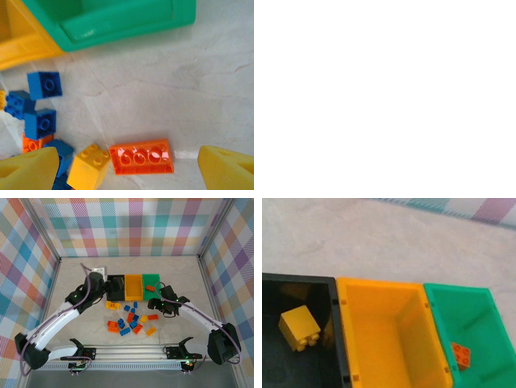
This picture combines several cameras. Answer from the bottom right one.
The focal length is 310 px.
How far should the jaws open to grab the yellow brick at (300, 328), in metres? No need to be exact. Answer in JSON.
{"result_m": 0.04}
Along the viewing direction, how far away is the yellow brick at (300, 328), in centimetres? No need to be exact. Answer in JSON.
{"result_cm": 35}
